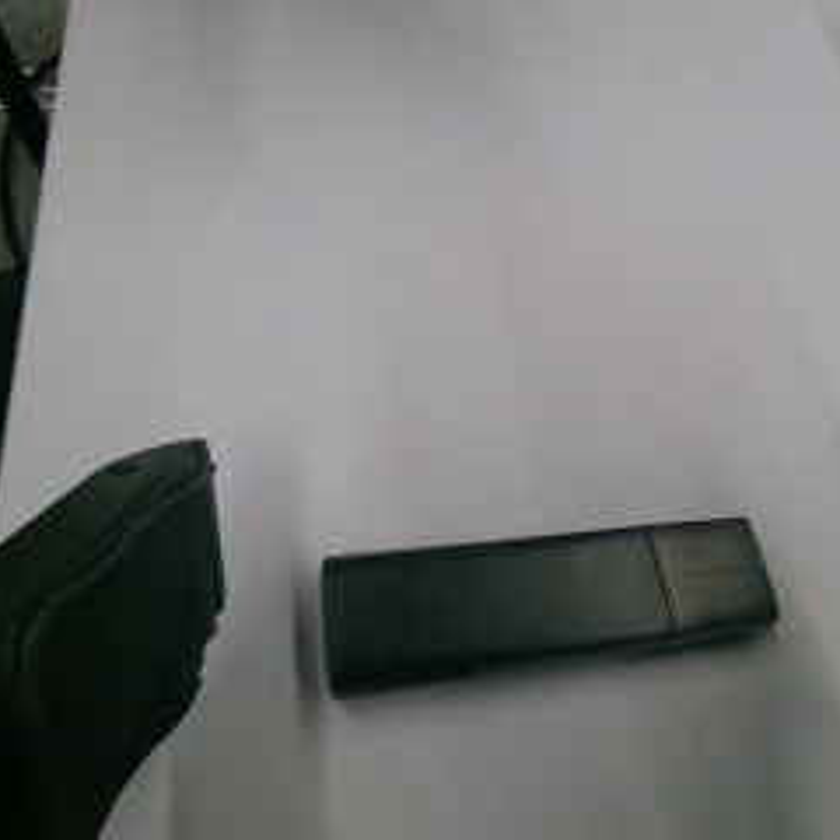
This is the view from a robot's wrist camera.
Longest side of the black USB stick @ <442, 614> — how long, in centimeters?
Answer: 6.1 centimeters
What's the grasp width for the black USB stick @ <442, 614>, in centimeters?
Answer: 1.6 centimeters
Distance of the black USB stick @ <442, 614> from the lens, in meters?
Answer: 0.101 meters
